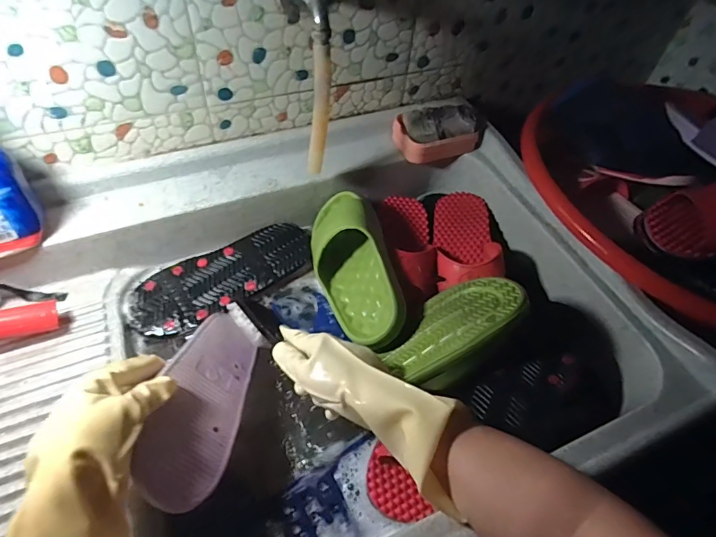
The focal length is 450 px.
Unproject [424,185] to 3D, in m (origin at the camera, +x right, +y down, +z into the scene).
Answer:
(0.110, -0.138, 0.745)

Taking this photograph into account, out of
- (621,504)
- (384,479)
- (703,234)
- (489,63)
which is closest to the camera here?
(621,504)

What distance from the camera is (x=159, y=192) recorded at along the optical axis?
1.978ft

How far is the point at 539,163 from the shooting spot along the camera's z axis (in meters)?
0.636

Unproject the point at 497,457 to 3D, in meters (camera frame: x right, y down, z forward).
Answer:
(0.113, 0.153, 0.364)

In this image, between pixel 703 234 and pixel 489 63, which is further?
pixel 489 63

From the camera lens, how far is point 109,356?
0.521 metres

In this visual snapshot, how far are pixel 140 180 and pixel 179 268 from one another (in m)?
0.126

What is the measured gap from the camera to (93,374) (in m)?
0.381

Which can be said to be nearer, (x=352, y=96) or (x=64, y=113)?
(x=64, y=113)

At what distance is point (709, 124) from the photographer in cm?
58.0

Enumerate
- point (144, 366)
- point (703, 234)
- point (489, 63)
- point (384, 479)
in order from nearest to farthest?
point (144, 366) → point (384, 479) → point (703, 234) → point (489, 63)

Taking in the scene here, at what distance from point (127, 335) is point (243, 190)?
238 millimetres

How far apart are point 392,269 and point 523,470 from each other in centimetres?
28.0

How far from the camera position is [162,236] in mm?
600

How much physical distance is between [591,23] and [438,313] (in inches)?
22.90

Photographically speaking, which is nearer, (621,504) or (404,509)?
(621,504)

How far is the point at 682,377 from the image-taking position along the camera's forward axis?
1.614 feet

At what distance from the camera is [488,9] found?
643mm

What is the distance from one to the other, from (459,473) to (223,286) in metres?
0.378

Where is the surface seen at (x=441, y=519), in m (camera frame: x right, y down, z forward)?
(0.072, 0.217, 0.390)

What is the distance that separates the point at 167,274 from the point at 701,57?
3.184ft

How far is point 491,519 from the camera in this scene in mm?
357
